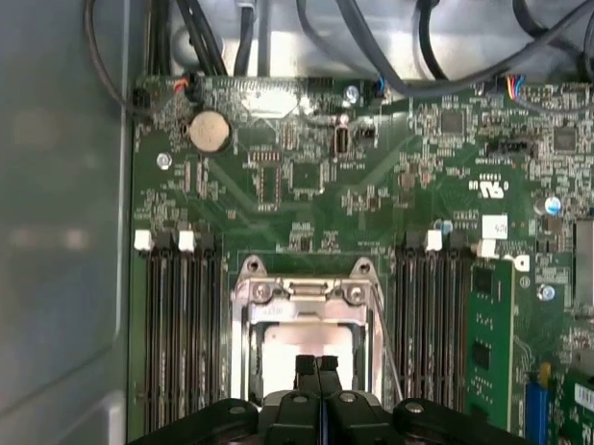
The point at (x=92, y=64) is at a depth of 15.9 centimeters.
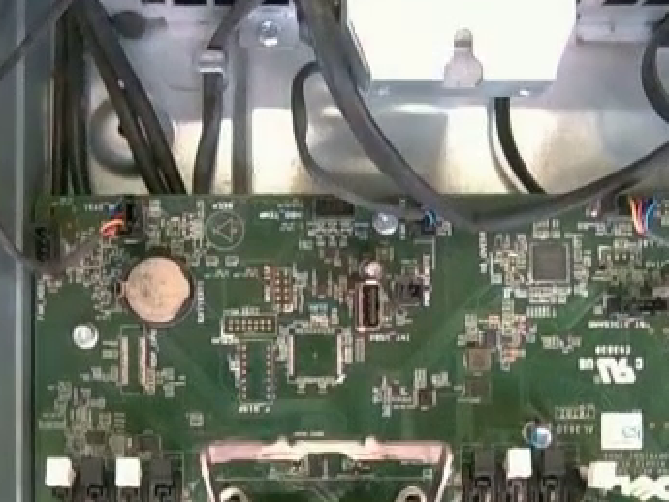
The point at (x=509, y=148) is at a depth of 25.1 centimeters.
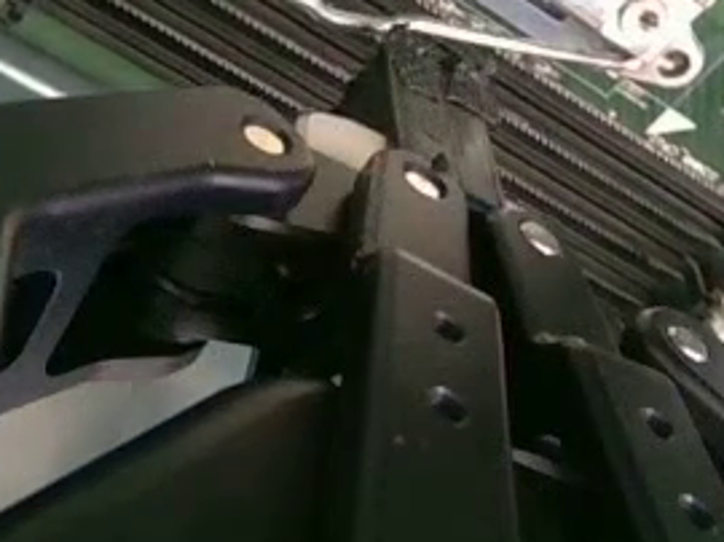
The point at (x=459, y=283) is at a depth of 10.1 centimeters.
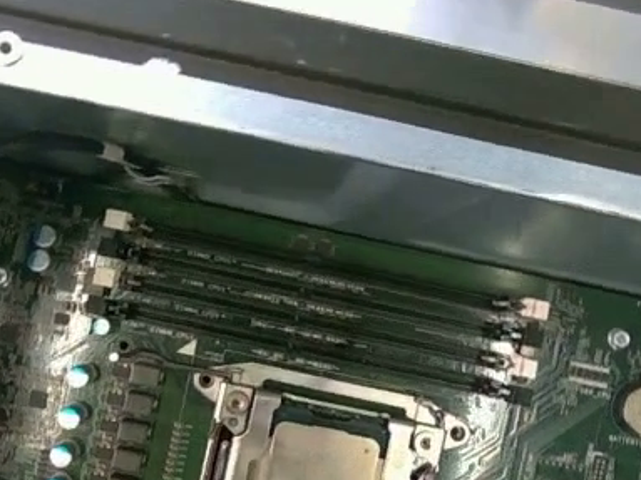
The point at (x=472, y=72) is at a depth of 9.9 centimeters.
